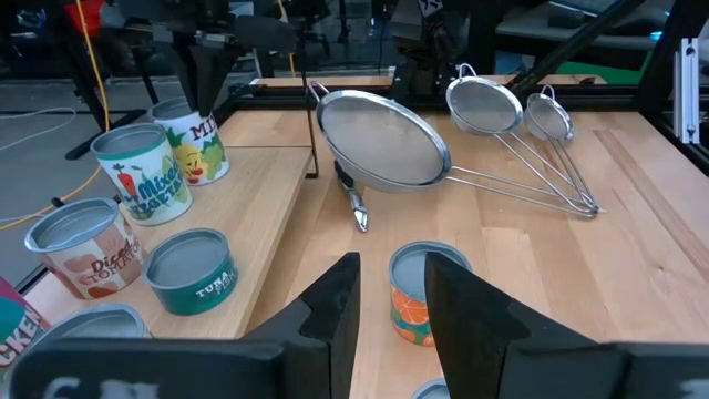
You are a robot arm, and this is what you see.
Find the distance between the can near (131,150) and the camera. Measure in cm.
Its depth is about 32.9 centimeters.
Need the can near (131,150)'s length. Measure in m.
It's about 0.101 meters long.
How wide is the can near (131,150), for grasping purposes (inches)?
About 2.2 inches.
